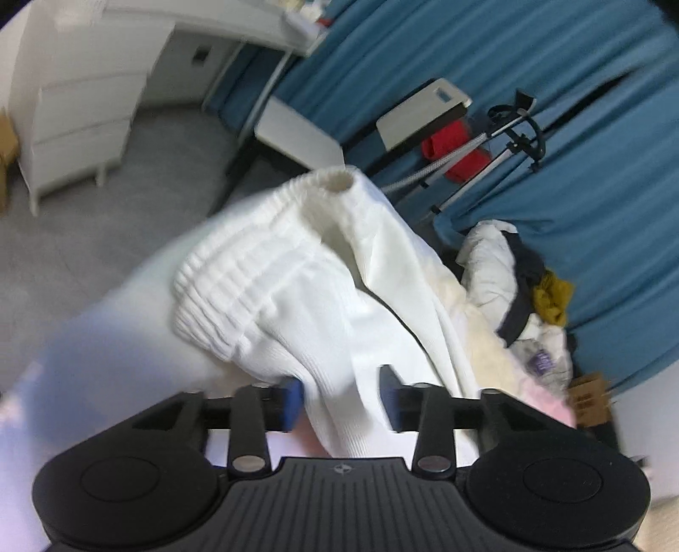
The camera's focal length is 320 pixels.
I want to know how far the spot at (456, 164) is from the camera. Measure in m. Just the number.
1.23

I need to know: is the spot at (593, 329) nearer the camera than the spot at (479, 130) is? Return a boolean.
false

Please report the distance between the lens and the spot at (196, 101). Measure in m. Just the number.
1.40

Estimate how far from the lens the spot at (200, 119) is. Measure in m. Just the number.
1.40

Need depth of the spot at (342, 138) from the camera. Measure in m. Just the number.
1.42

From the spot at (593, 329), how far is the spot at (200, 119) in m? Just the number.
2.49

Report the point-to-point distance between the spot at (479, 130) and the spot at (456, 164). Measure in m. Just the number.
0.20

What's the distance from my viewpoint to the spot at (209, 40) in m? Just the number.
1.05

